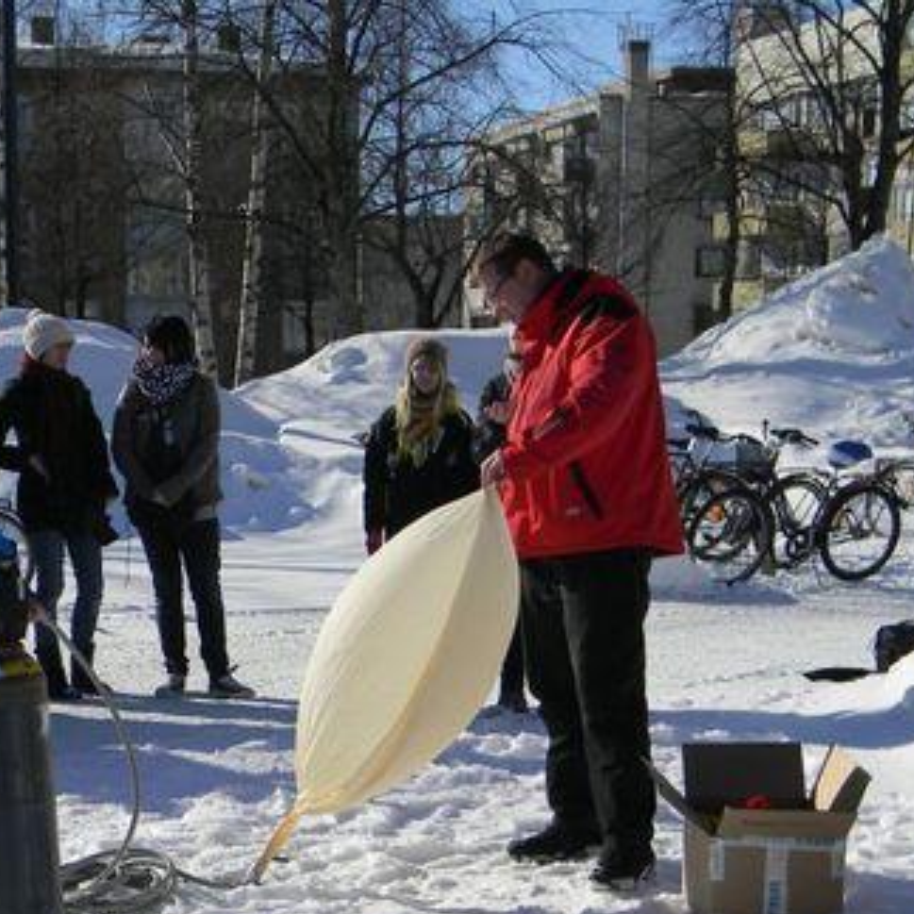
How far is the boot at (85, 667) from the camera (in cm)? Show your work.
Edge pixels: (76, 643), (90, 697)
True size: about 25.0 cm
Apparent size = sqrt((90 - 76)^2 + (697 - 643)^2) = 56 px
Focal length: about 2140 px
Distance = focal length * true size / apparent size = 2140 * 25.0 / 56 = 955.4 cm
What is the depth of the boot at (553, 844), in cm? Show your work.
Edge pixels: (507, 847), (599, 840)
True size: about 27.7 cm
Apparent size = sqrt((599 - 507)^2 + (847 - 840)^2) = 92 px
Distance = focal length * true size / apparent size = 2140 * 27.7 / 92 = 644.3 cm
